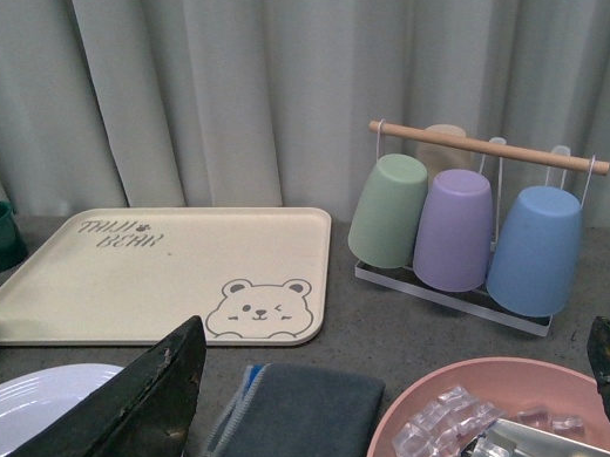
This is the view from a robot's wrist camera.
(1) Is it false that the plate seen at <15, 410> sits left of the photo's centre?
Solution: no
(2) With pixel x increasing to the right, is the cup rack seen at <474, 302>'s x-coordinate minus the image centre's x negative or positive?
Solution: positive
